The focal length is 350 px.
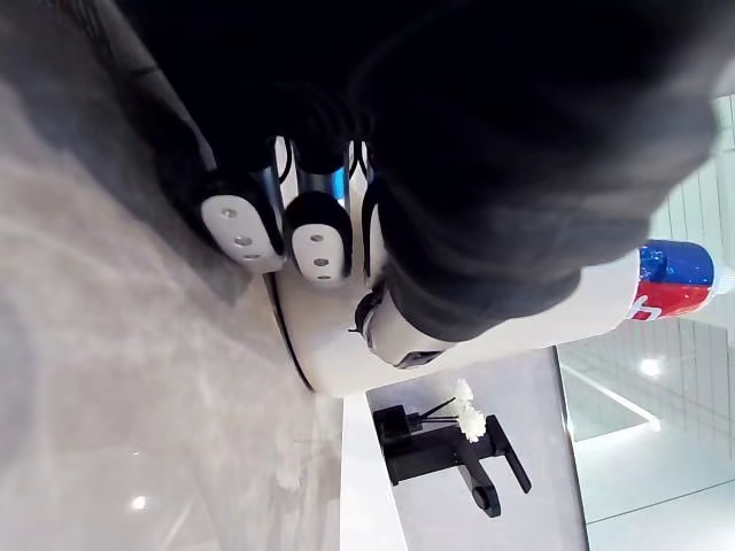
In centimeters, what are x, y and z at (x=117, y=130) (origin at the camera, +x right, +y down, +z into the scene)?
(-5.9, -3.6, 7.8)

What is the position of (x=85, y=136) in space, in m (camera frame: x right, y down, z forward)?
(-0.059, -0.031, 0.069)

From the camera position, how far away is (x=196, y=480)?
0.274ft

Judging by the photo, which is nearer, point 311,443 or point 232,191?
point 232,191

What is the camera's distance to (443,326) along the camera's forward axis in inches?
3.15

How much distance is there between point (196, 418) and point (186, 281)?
35mm

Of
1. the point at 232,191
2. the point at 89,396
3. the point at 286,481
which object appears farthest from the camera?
the point at 286,481

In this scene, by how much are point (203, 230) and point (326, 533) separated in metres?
0.15

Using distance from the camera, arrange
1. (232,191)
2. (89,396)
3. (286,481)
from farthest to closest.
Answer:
(286,481) > (232,191) > (89,396)

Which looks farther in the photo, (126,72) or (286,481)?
(286,481)

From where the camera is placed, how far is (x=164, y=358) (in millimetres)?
80

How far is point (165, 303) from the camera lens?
84 millimetres

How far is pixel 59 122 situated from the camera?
6.4 cm

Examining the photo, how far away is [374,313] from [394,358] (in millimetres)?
17

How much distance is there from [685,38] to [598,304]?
142 mm

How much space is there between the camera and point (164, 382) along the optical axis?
0.258 ft

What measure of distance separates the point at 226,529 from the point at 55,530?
0.05 meters

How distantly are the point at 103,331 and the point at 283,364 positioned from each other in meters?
0.09

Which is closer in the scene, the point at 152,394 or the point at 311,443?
the point at 152,394

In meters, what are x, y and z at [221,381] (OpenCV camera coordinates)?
(-0.046, 0.028, 0.100)

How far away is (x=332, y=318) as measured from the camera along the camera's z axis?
14.9cm

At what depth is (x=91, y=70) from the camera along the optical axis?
73mm

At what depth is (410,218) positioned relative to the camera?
6.3cm
